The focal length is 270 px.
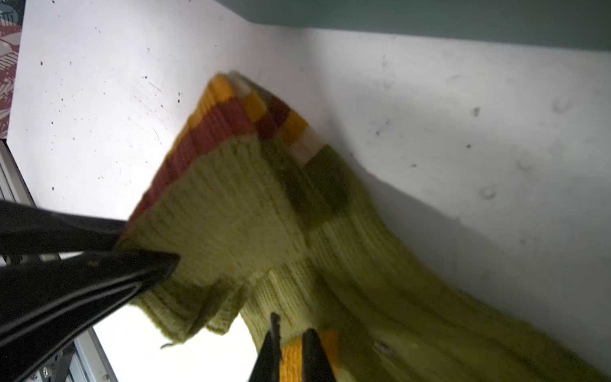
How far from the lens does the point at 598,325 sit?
0.075 m

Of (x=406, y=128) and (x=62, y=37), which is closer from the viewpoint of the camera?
(x=406, y=128)

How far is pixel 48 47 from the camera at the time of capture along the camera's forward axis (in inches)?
11.53

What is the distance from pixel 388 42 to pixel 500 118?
43 millimetres

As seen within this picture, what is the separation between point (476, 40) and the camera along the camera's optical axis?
0.084 metres

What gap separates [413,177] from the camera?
95 millimetres

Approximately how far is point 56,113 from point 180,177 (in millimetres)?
314

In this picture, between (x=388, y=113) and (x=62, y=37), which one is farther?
(x=62, y=37)

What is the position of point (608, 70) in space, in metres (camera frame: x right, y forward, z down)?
(0.075, 0.071, -0.028)

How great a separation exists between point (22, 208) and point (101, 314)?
0.129 feet

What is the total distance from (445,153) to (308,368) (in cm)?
7.3

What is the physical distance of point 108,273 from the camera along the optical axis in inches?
2.86

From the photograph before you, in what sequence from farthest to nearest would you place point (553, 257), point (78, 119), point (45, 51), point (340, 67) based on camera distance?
1. point (45, 51)
2. point (78, 119)
3. point (340, 67)
4. point (553, 257)

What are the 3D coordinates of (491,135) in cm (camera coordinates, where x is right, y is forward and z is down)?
(5.5, 8.3, -1.6)

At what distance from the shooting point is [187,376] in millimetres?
167

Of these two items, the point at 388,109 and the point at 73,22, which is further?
the point at 73,22

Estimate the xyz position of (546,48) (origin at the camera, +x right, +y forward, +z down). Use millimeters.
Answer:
(65, 76, -36)

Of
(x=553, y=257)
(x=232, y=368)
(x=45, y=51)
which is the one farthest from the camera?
(x=45, y=51)

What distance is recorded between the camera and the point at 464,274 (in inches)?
3.53

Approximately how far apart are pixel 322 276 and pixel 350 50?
0.274ft

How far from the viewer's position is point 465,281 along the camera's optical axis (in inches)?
3.53

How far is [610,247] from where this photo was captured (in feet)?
0.238

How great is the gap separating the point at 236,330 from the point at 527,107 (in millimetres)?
151
